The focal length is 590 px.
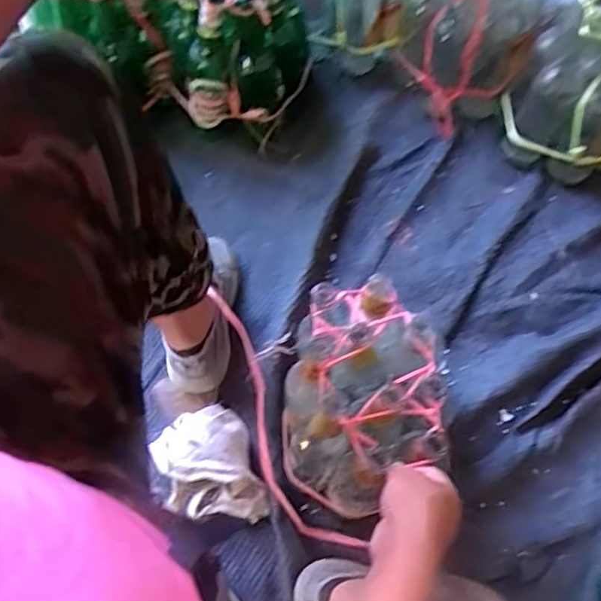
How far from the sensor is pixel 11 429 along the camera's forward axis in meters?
0.411

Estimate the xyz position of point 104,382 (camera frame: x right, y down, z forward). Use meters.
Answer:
(-0.161, 0.068, 0.473)

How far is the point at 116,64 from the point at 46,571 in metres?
0.932

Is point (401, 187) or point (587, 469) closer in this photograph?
point (587, 469)

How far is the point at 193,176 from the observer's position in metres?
1.079

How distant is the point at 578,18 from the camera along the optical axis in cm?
90.9

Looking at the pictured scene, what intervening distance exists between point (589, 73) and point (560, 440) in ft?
1.789

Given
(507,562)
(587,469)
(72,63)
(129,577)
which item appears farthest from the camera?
(587,469)

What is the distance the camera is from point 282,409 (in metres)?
0.828

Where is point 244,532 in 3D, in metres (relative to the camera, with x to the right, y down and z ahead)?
(-0.078, 0.322, 0.790)

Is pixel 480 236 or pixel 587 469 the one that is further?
pixel 480 236

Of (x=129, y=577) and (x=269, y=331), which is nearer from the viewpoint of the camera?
(x=129, y=577)

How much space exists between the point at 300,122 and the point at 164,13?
300 mm

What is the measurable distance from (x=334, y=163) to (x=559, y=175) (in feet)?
1.244

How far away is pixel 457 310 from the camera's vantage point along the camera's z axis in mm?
928

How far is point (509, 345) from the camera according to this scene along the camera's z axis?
89.8cm

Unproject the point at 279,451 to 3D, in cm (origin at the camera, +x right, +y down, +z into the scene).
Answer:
(-3.1, 21.4, 81.5)

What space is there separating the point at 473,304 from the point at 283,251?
319mm

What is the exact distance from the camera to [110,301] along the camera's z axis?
47.5 centimetres

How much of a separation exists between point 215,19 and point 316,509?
722 millimetres

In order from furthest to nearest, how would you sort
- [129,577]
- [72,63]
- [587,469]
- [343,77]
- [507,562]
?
[343,77] > [587,469] > [507,562] > [72,63] > [129,577]

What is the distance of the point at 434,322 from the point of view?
927 millimetres

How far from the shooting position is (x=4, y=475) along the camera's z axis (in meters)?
0.300
